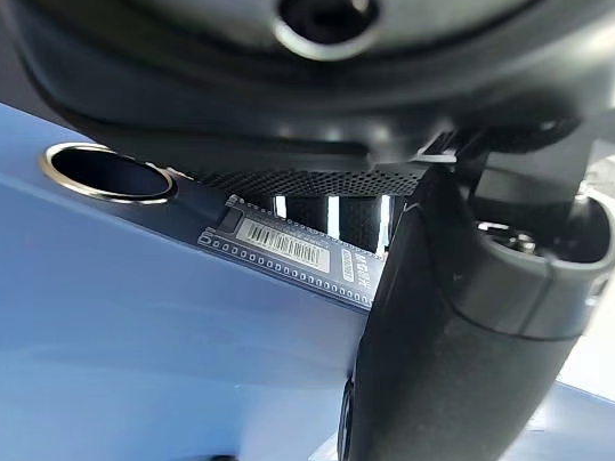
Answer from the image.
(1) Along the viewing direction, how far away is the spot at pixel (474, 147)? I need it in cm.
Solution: 5.9 cm from the camera.
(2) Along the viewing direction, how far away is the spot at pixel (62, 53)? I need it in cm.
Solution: 5.4 cm or so.
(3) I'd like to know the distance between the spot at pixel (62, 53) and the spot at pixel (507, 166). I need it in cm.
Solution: Roughly 7.0 cm in a straight line.
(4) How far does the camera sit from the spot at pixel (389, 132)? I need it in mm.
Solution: Its depth is about 56 mm.
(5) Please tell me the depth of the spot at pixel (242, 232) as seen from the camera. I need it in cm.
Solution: Close to 9.9 cm.
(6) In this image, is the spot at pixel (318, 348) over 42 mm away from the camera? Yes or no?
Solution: yes
